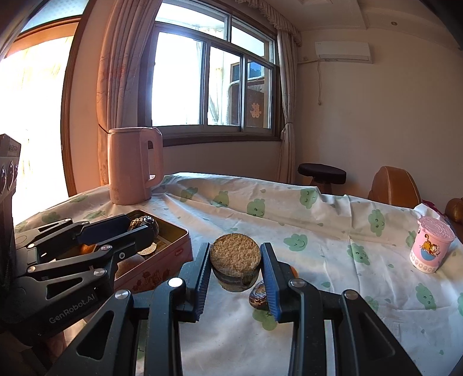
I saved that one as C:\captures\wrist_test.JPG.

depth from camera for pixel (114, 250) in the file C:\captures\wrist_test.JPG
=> It's about 0.102 m away.
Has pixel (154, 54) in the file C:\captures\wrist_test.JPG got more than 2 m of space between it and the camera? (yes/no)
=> No.
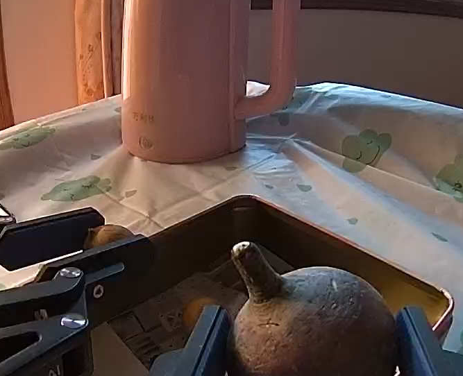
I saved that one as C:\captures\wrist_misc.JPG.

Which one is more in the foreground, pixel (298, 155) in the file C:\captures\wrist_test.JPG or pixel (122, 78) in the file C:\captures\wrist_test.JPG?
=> Closer: pixel (122, 78) in the file C:\captures\wrist_test.JPG
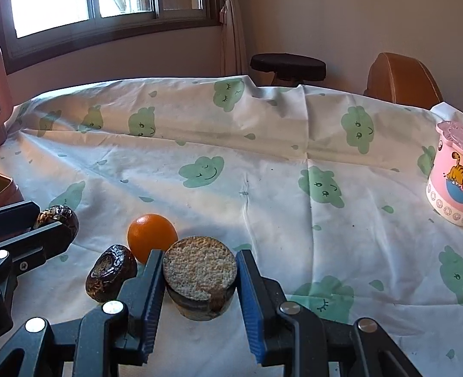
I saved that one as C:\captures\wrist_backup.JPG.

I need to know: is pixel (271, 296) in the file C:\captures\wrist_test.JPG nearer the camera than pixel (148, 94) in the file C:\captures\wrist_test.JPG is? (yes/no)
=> Yes.
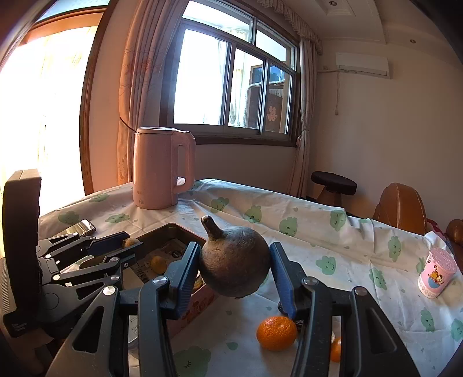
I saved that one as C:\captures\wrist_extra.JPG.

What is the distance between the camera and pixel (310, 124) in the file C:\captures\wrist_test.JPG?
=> Estimated at 2.272 m.
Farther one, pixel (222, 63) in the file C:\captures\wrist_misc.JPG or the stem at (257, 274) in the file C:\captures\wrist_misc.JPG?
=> Pixel (222, 63) in the file C:\captures\wrist_misc.JPG sits farther back.
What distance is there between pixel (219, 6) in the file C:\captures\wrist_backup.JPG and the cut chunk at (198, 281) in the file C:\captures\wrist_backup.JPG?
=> 2.403 m or so.
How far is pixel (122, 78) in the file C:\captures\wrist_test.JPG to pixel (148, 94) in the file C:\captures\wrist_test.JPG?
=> Best guess: 0.276 m.
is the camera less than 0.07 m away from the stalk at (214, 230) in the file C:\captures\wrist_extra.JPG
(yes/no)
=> No.
